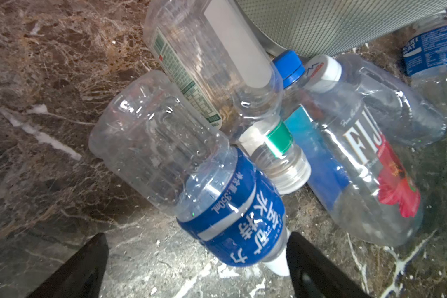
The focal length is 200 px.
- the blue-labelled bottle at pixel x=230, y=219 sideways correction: 2.0 centimetres to the right
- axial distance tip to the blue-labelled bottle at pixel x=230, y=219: 1.4 centimetres
